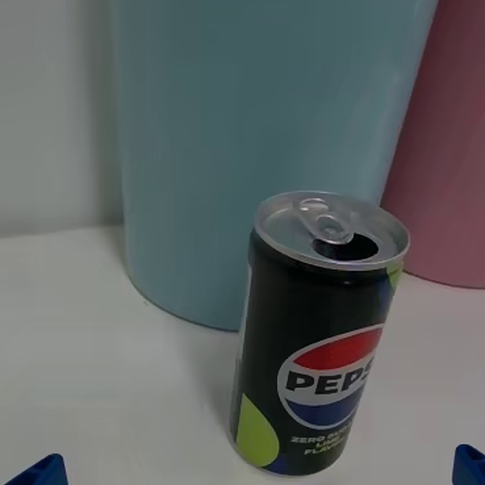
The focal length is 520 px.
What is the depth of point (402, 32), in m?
0.214
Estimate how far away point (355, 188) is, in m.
0.254
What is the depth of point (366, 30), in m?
0.204
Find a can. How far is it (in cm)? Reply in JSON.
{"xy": [320, 337], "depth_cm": 16.6}
